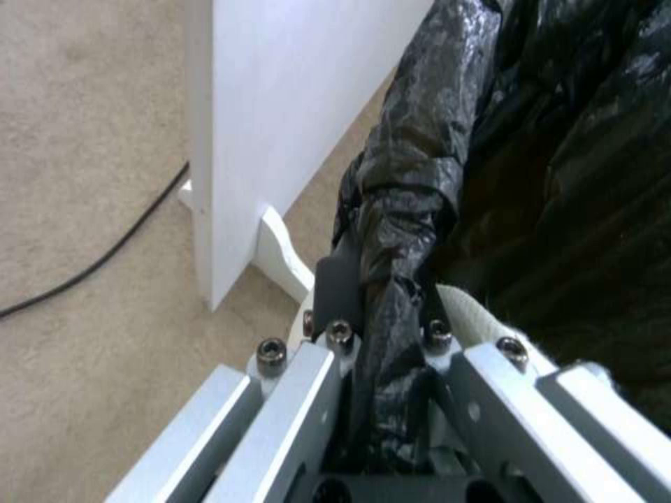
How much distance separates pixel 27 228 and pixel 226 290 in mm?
294

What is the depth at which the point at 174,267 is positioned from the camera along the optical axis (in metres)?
0.54

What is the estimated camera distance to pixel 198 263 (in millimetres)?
438

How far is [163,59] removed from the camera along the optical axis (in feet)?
2.33

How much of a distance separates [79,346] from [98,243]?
0.404 ft

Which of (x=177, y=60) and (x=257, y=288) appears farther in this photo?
(x=177, y=60)

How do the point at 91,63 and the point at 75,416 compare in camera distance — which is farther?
the point at 91,63

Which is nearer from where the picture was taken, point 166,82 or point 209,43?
point 209,43

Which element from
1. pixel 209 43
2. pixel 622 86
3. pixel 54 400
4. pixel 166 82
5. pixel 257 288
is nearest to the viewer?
pixel 622 86

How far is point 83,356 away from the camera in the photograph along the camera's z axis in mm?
457

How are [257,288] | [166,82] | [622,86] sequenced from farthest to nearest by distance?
[166,82] > [257,288] > [622,86]

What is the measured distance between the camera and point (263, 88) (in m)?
0.32

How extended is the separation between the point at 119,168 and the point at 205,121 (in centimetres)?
40.9

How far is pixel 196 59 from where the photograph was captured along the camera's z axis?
23.7 centimetres

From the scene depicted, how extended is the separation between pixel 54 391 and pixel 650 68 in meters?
0.60

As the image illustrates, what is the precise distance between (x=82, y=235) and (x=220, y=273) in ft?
0.79

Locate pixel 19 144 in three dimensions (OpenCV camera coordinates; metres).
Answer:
(-0.501, -0.125, 0.546)

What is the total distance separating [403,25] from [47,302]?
0.79m

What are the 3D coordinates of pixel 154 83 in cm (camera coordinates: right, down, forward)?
(-35.4, -24.6, 67.7)

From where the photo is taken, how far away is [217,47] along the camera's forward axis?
0.22 m

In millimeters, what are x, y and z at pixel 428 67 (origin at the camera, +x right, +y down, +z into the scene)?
(32, -47, 118)

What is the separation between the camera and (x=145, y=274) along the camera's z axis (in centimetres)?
52.5

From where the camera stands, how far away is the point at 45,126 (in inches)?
22.56
